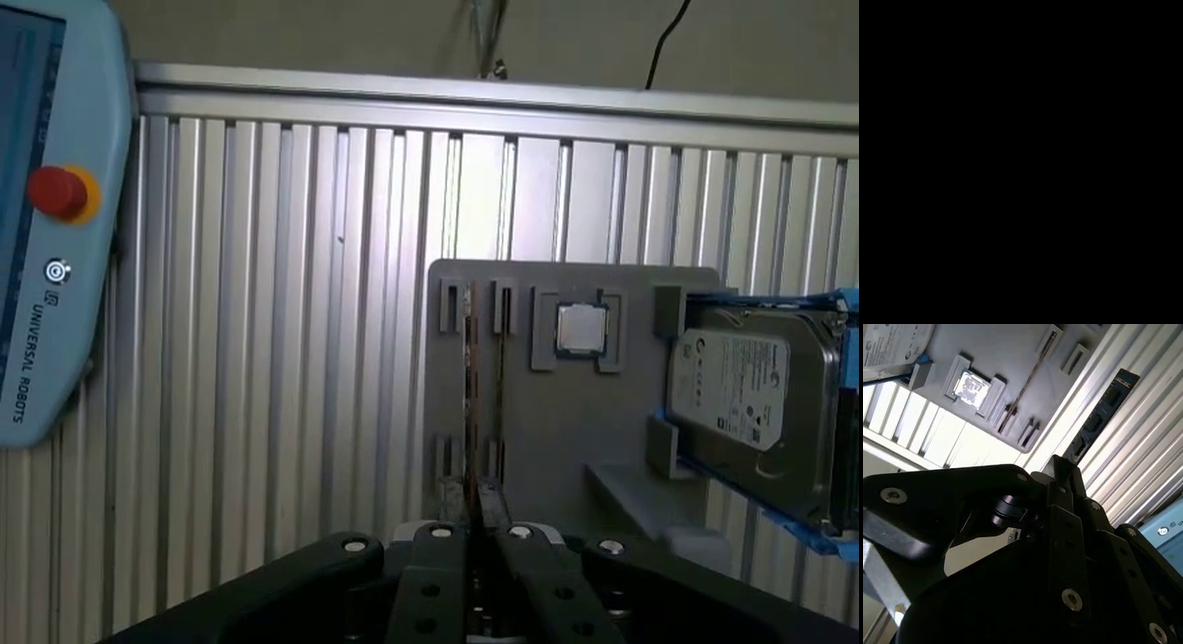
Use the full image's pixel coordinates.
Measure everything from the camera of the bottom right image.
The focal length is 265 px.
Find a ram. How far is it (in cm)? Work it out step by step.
Position in the image: (1103, 411)
Endpoints: (1070, 459), (1130, 373)
Size in pixels = √((1130 − 1070)² + (459 − 373)²) = 105 px
Actual size ≈ 5.6 cm
Depth = focal length × actual size / size in pixels = 265 × 5.6 / 105 = 14.1 cm
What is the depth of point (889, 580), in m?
0.064
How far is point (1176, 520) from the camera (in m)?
0.402
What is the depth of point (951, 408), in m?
0.346
